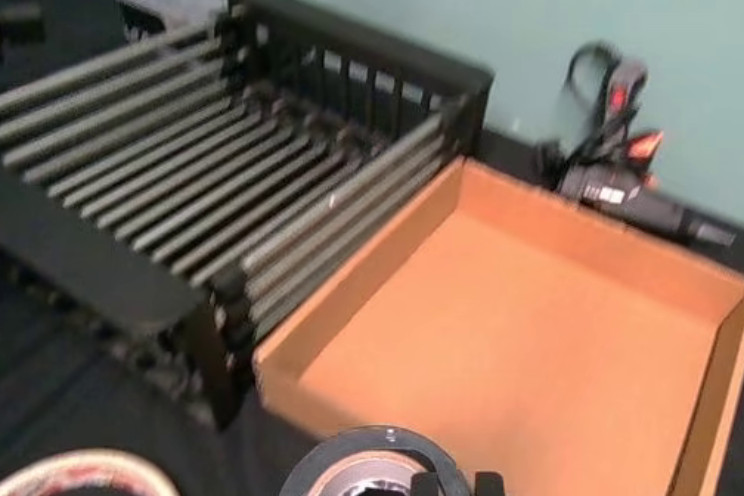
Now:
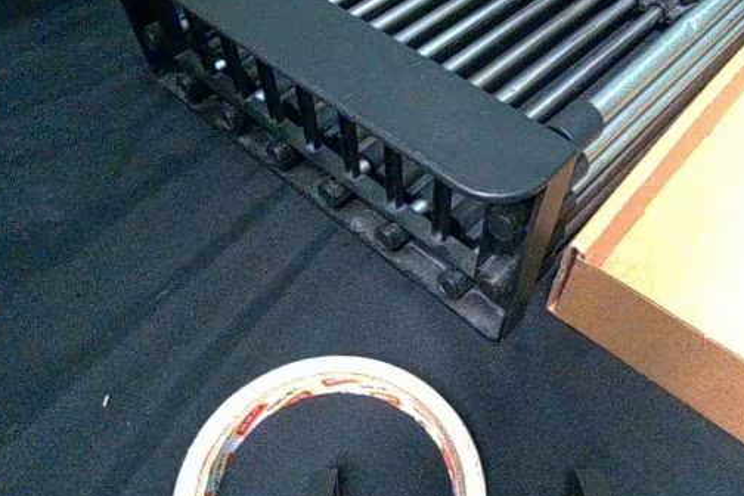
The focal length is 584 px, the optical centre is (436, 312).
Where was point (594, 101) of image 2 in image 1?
[245, 258]
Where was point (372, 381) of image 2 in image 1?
[111, 468]
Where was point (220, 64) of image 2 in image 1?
hidden
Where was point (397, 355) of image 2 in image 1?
[139, 447]
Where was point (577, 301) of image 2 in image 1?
[274, 395]
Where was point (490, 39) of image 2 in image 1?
[241, 199]
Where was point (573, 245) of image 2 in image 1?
[254, 358]
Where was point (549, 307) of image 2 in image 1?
[263, 401]
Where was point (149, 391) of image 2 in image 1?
out of view
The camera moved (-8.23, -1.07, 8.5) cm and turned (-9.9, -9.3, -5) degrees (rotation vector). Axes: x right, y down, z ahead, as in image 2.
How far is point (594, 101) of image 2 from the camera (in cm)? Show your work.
Same point in image 1: (245, 258)
Lens distortion: small
Without the rotation = (245, 258) rotated by (9.9, 9.3, 5) degrees = (351, 145)
Disparity in x = 351 − 594 = -243 px
Pixels from centre = 351 − 436 = -85 px
Depth = (focal length × move right − pixels from centre × move ahead) ÷ disparity = (584 × (-8.23) − (-85) × 8.5) ÷ (-243) = (-4806.32 − (-722.5)) ÷ (-243) = -4083.82 ÷ (-243) = 16.8 cm
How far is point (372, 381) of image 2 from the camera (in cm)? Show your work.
Same point in image 1: (111, 468)
Lens distortion: small
Without the rotation = (111, 468) rotated by (9.9, 9.3, 5) degrees = (225, 334)
Disparity in x = 225 − 372 = -147 px
Pixels from centre = 225 − 436 = -211 px
Depth = (focal length × move right − pixels from centre × move ahead) ÷ disparity = (584 × (-8.23) − (-211) × 8.5) ÷ (-147) = (-4806.32 − (-1793.5)) ÷ (-147) = -3012.82 ÷ (-147) = 20.5 cm
